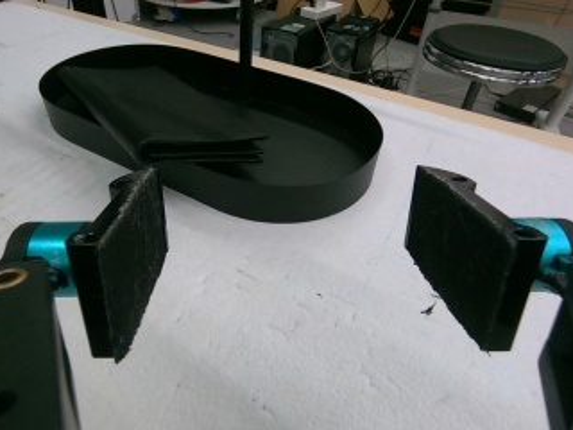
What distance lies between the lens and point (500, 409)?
17.2cm

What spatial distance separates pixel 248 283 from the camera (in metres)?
0.209

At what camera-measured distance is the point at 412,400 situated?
171 millimetres

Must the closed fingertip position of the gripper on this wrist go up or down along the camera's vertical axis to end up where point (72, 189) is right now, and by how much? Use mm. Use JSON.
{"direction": "up", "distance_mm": 24}

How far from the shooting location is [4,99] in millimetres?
342

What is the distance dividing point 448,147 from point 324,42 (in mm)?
1541

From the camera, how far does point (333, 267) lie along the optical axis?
0.223m

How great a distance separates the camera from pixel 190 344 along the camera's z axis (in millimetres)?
179

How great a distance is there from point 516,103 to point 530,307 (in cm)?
200.1

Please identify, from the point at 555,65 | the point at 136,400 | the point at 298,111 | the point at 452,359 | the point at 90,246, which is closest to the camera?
the point at 90,246

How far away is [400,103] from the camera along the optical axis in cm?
42.0

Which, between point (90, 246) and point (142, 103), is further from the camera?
point (142, 103)

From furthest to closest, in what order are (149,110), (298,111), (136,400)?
1. (298,111)
2. (149,110)
3. (136,400)

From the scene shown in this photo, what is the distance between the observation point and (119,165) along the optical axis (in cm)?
27.8

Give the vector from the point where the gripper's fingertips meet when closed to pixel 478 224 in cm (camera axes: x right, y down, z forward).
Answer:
(4.1, -0.4, -2.6)

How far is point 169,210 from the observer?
24.7 cm

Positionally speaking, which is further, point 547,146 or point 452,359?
point 547,146

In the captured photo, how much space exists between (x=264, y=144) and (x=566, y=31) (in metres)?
1.654

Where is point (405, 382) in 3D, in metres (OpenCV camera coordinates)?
(0.052, 0.074, 0.177)

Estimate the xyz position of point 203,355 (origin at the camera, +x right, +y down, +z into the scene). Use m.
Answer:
(-0.038, 0.064, 0.176)

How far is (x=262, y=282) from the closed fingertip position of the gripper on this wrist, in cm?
10.3

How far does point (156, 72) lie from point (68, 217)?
0.192m

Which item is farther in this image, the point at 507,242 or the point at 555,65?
the point at 555,65

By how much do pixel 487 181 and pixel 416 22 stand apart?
8.376 ft

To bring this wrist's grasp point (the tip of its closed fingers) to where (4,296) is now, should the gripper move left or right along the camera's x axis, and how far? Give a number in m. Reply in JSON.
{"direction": "left", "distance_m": 0.046}

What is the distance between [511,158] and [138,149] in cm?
29.3

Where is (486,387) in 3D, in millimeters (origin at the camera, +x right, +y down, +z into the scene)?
(88, 76, 178)
